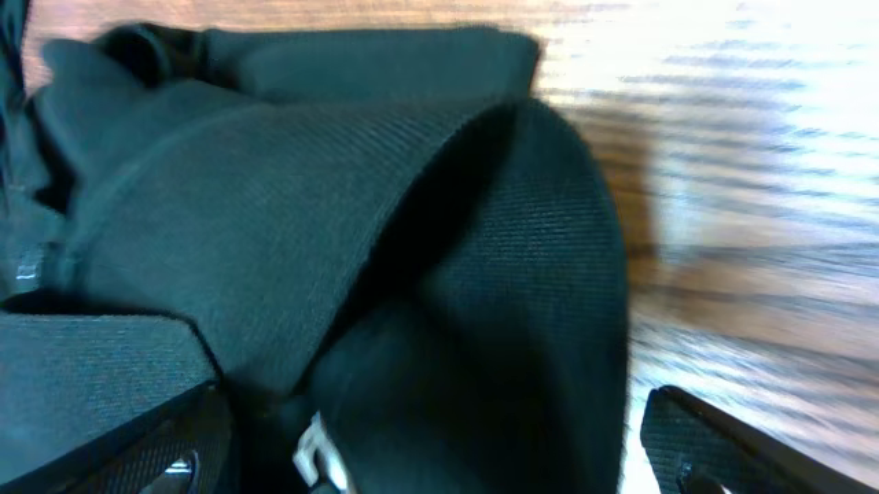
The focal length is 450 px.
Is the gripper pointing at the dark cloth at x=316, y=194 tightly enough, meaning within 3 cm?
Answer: nope
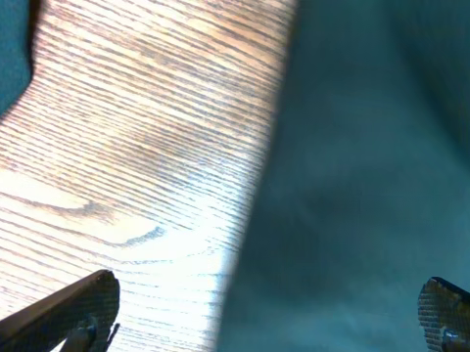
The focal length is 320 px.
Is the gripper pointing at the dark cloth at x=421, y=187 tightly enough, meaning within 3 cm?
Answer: nope
